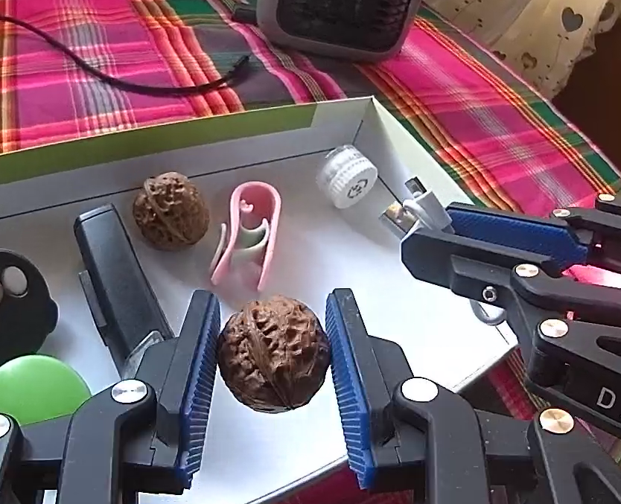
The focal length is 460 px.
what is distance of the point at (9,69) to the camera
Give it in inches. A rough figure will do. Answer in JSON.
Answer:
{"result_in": 9}
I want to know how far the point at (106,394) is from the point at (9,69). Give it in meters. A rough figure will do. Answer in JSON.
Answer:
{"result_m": 0.24}
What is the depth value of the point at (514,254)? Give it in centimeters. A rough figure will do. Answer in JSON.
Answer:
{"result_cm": 13}
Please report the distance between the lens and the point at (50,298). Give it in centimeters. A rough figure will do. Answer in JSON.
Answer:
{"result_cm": 14}
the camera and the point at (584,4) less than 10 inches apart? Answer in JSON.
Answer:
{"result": false}
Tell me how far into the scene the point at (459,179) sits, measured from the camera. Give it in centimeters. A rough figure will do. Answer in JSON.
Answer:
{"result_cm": 27}
